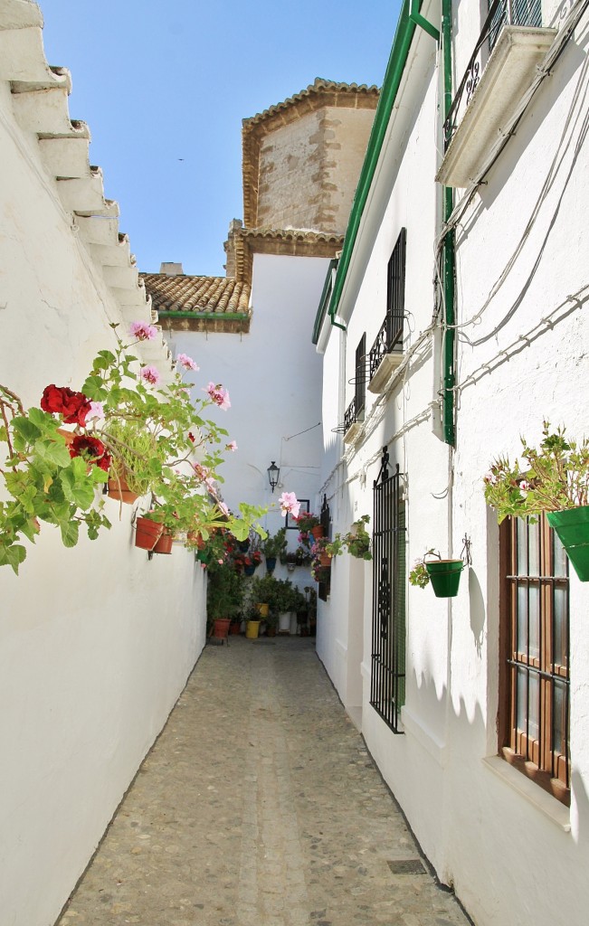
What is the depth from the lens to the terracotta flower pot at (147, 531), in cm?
450.4
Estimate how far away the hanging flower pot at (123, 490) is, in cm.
350.0
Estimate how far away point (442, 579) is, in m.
3.521
